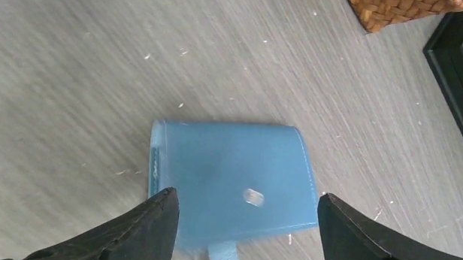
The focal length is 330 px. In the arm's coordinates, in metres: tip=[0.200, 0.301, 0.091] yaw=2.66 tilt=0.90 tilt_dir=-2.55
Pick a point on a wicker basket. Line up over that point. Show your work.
Wicker basket: at (388, 3)
Spot straight below the gripper: (202, 180)
Error right in the picture ≈ 0.148 m
Error up in the picture ≈ 0.126 m
Picture right, in the arm's axes = (cos(yaw), sin(yaw)) = (cos(2.66), sin(2.66)) = (-0.886, 0.463)
Picture up, in the arm's axes = (-sin(yaw), cos(yaw)) = (-0.463, -0.886)
Move = error right × picture right + error up × picture up = 0.148 × (-0.886, 0.463) + 0.126 × (-0.463, -0.886) = (-0.189, -0.043) m
New position = tip + move = (0.200, 0.301) + (-0.189, -0.043) = (0.011, 0.258) m
Distance to move = √((-0.189)² + (-0.043)²) = 0.194 m
Lined up already (within 0.02 m)? 0.194 ≥ 0.02, so no
